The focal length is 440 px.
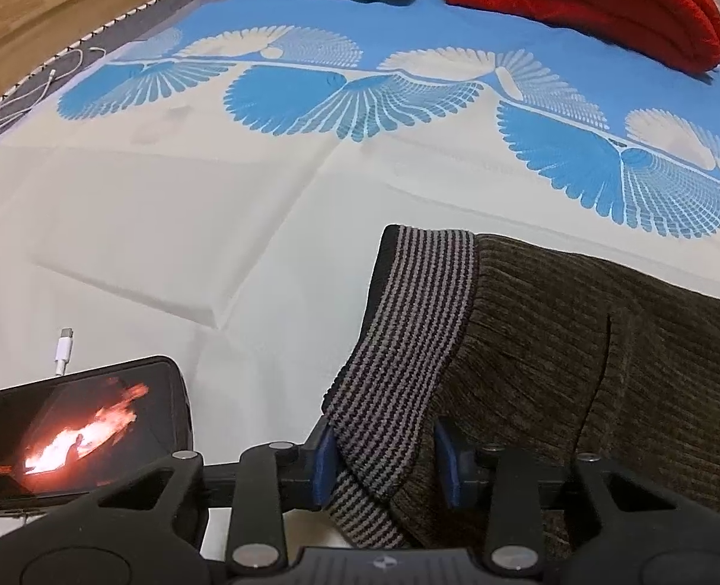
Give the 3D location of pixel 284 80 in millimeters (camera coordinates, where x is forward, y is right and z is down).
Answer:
(444, -86, -234)

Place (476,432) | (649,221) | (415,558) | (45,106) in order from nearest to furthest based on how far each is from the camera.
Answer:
(415,558)
(476,432)
(649,221)
(45,106)

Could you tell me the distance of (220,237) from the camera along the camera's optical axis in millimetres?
287

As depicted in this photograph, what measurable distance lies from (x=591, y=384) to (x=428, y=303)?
84 millimetres

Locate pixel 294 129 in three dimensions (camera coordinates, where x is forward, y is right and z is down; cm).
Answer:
(37.1, -5.9, -14.5)

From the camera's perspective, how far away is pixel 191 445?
19.7cm

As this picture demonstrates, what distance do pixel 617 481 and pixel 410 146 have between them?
0.32 meters

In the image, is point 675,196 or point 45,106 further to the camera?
point 45,106

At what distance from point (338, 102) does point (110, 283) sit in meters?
0.27

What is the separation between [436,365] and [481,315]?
0.03 meters

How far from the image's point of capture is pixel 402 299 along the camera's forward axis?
0.18 m

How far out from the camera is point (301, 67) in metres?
0.47

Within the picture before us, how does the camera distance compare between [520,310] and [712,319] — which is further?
[712,319]

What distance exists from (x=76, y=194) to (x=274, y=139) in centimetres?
18.8

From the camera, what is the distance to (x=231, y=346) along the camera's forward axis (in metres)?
0.23

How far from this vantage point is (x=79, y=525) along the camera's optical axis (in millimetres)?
58

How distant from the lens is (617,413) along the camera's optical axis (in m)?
0.17

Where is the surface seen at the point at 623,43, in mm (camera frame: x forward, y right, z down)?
(631, 487, -488)

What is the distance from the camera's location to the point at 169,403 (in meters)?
0.21

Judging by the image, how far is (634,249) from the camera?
286 millimetres

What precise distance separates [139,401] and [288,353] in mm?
85

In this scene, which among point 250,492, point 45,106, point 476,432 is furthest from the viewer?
point 45,106
